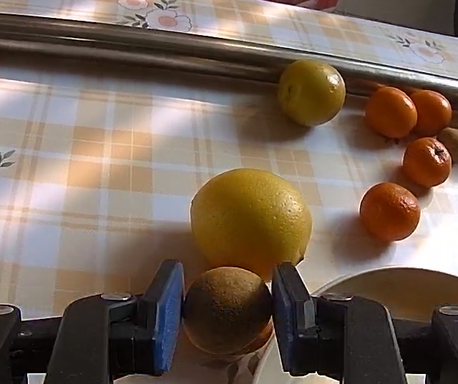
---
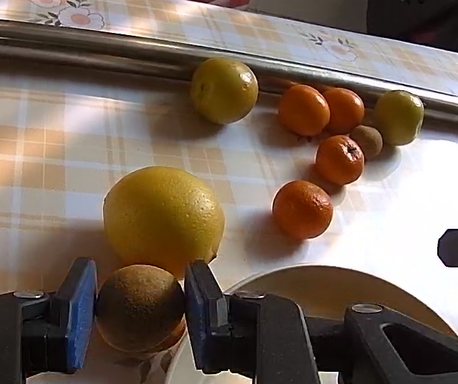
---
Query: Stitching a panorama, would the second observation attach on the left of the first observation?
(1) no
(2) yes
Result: 1
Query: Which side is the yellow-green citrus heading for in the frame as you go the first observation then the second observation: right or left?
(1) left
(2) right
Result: 1
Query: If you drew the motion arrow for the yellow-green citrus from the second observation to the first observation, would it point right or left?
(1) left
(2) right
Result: 2
